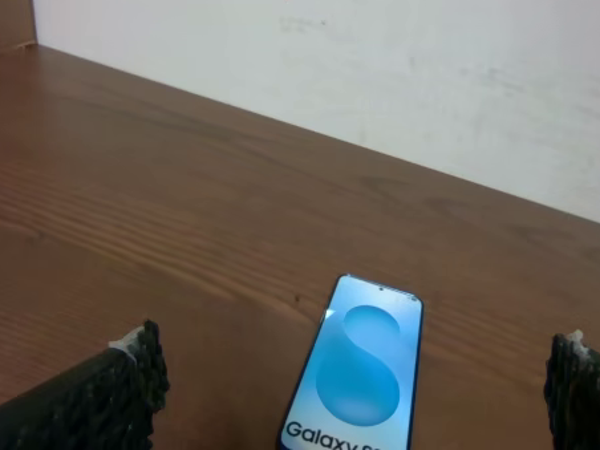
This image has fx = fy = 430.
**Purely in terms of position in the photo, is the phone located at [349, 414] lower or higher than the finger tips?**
Lower

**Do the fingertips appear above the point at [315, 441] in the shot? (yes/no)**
Yes

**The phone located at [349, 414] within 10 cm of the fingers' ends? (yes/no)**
No

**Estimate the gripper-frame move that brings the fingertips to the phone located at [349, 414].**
0.6 cm left, then 15.1 cm down, then 10.7 cm forward

